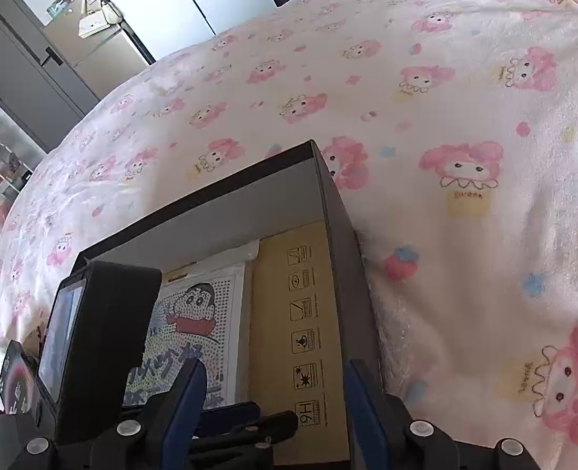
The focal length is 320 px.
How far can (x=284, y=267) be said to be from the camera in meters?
0.292

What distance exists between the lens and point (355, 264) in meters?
0.231

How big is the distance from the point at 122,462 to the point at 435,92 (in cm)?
44.9

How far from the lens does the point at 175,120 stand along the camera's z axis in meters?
0.634

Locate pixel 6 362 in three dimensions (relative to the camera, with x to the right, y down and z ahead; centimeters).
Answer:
(-47.8, 19.3, 35.9)

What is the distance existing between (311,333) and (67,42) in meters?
2.234

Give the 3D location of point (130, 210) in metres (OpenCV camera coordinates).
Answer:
(-0.263, -0.047, 0.497)

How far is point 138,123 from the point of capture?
2.383ft

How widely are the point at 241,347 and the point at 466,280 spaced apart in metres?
0.187

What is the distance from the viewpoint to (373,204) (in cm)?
30.8

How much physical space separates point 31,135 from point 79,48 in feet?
4.131

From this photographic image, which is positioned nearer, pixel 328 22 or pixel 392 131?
pixel 392 131

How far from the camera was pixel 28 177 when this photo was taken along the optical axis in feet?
6.611

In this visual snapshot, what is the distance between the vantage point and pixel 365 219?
303mm

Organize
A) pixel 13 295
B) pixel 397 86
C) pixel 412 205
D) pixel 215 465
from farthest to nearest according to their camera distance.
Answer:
pixel 13 295 → pixel 397 86 → pixel 412 205 → pixel 215 465

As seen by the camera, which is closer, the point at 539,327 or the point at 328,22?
the point at 539,327

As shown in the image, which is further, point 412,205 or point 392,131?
point 392,131

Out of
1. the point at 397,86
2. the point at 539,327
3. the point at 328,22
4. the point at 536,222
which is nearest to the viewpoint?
the point at 539,327

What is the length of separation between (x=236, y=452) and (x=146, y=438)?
6.9cm

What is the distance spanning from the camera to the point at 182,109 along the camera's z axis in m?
0.660

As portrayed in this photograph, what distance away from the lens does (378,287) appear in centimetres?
25.8

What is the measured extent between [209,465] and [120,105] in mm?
1080

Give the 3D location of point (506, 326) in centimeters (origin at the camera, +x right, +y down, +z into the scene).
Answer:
(16.1, 6.0, 19.2)
